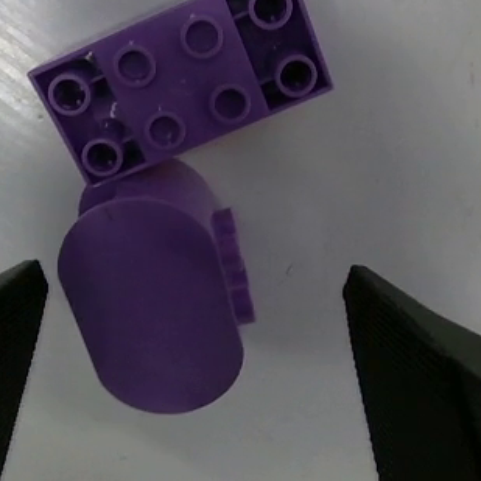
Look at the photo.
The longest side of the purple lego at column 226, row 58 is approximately 6.2 cm.
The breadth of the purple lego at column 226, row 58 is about 3.0 cm.
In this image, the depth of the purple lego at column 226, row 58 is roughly 13.5 cm.
